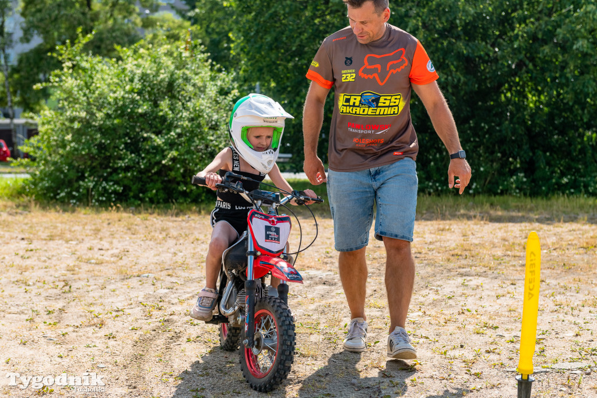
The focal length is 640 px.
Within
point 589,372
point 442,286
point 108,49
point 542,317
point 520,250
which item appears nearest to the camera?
point 589,372

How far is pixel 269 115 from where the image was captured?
4023 millimetres

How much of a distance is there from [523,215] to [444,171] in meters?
2.85

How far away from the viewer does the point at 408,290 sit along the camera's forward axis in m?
4.09

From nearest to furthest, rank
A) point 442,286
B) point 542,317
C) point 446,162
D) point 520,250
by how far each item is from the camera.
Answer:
point 542,317 < point 442,286 < point 520,250 < point 446,162

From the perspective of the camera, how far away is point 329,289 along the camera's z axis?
6.05 metres

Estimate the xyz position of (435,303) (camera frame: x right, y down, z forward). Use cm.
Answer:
(117, 89, 548)

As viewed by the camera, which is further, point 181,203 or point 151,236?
point 181,203

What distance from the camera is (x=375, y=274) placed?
666 centimetres

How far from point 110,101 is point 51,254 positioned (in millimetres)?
4781

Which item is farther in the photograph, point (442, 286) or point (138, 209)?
point (138, 209)

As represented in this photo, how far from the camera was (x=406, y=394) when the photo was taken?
11.9ft

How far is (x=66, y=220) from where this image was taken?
10125 mm

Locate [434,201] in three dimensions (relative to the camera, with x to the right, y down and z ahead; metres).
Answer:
(2.61, 0.04, 12.32)

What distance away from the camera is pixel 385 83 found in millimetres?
4062

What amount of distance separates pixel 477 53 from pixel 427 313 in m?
8.29

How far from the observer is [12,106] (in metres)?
36.5

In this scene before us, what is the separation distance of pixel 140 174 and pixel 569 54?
325 inches

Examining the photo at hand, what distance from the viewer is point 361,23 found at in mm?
4027

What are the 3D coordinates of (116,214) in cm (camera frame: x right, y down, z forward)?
(-300, 26, 1059)

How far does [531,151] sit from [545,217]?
3.37 meters

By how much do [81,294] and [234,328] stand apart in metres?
2.20
